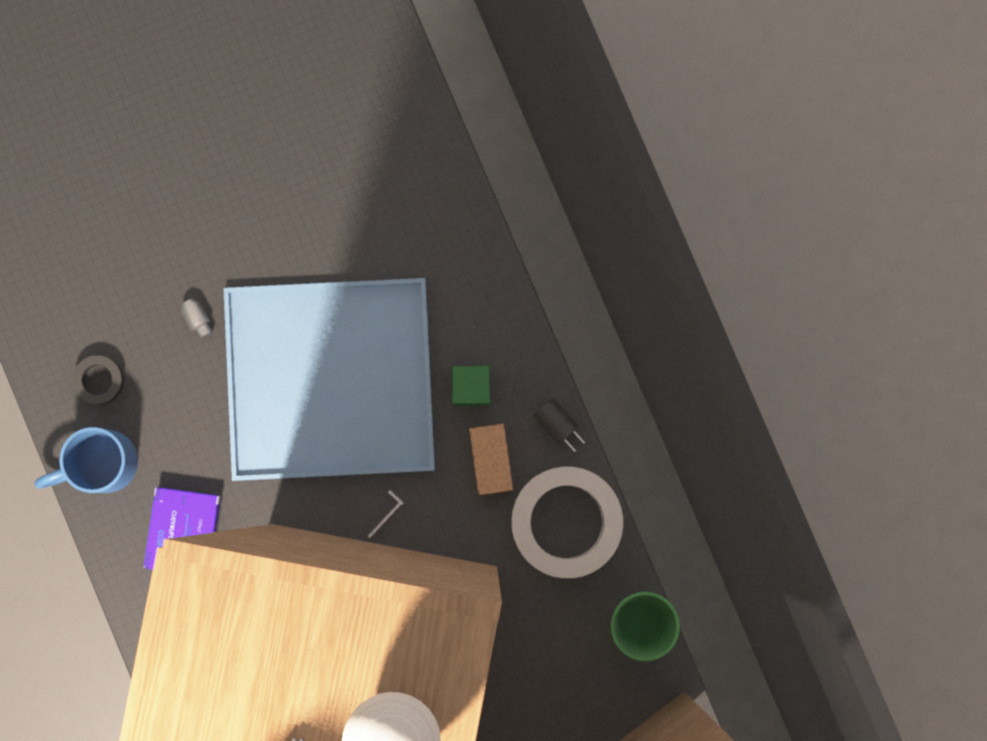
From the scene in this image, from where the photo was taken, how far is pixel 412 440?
88.68 inches

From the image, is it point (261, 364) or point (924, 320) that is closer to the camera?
point (261, 364)

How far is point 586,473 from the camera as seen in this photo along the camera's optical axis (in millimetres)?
2206

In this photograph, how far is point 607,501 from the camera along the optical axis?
2205mm

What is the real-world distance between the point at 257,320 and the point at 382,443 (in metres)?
0.185

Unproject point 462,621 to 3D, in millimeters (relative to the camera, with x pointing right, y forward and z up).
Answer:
(-21, 1498, -174)

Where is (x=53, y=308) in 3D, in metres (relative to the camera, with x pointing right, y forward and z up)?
(-0.463, 2.263, 0.065)

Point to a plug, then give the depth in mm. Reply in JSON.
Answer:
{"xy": [196, 318], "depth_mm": 2240}

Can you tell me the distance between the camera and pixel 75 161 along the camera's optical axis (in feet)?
7.452

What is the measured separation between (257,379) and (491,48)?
3.359ft

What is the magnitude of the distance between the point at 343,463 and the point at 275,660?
76.2 centimetres

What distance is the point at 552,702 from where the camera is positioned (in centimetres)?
224.0

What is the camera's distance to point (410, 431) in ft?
7.392

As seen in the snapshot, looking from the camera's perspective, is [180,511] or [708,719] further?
[180,511]

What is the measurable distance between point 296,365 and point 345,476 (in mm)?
127

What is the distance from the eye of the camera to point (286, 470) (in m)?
2.250

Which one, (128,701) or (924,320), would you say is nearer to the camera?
(128,701)

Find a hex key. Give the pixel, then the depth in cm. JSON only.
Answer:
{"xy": [388, 514], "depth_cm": 224.7}

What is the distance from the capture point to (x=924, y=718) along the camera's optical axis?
3.074 m
